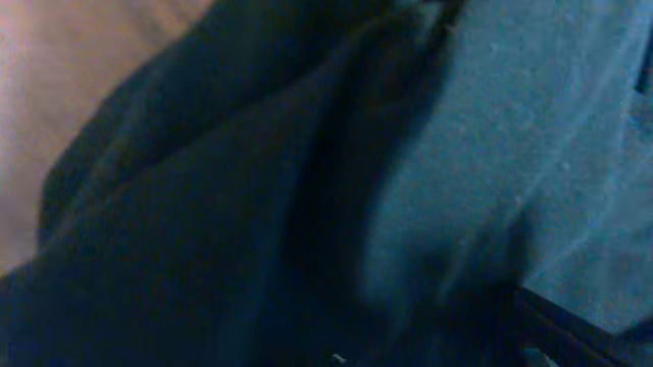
- At what distance from the camera does the surface at [132, 33] appear? Use centimetres. Roughly is fine.
= 9
- Check whether the distance from the camera to the surface at [10, 135] is below 3 cm.
= No.
- Depth to the surface at [49, 63], please. Use centimetres. Roughly is fine.
= 8
- please estimate depth for the surface at [27, 201]
Use centimetres. Roughly is fine.
= 8
- Distance of the surface at [563, 325] from the lens? Use centimetres. Roughly is fine.
= 7
- what depth is the surface at [518, 294] at
Use centimetres. Roughly is fine.
= 8
